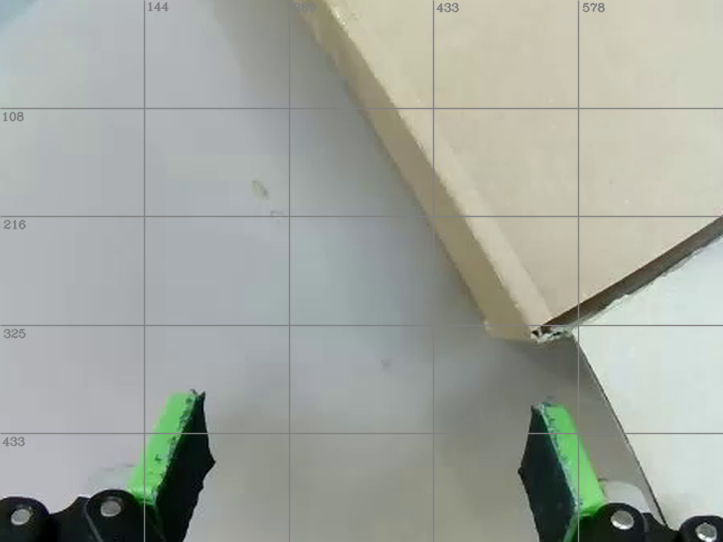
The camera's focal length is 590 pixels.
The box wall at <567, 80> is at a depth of 12.8 cm.
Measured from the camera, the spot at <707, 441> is 12.0 cm away.
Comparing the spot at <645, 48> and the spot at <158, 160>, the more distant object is the spot at <158, 160>.
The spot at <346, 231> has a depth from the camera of 24.5 cm.
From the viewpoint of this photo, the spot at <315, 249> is 24.6 cm away.
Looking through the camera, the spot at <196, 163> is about 25.5 cm away.
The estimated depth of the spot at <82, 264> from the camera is 25.7 cm.
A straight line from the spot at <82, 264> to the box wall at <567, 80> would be 22.5 cm long.
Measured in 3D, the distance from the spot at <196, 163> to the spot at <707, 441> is 22.5 cm.
